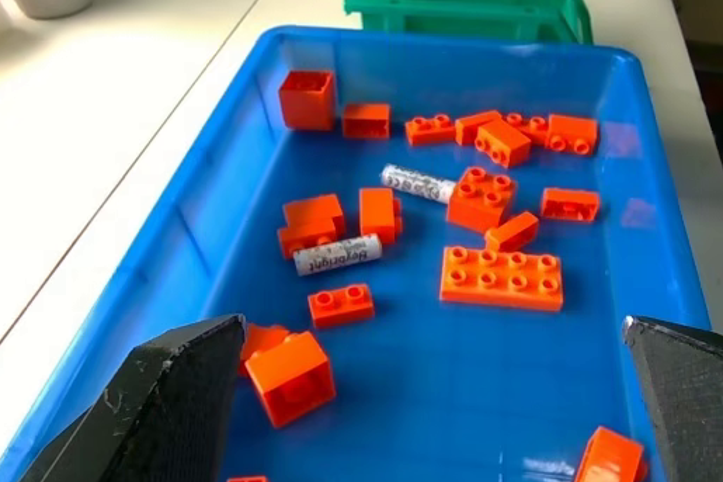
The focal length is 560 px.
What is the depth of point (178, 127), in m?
0.36
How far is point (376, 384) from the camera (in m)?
0.24
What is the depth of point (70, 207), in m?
0.31
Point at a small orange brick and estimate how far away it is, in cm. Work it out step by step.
Position in the image: (508, 236)
Endpoints: (486, 248), (537, 222)
Apparent span = sqrt((537 - 486)**2 + (248 - 222)**2) = 57 px
Real span ~ 3.0 cm
Depth = focal length * real span / apparent span = 560 * 3.0 / 57 = 29.5 cm
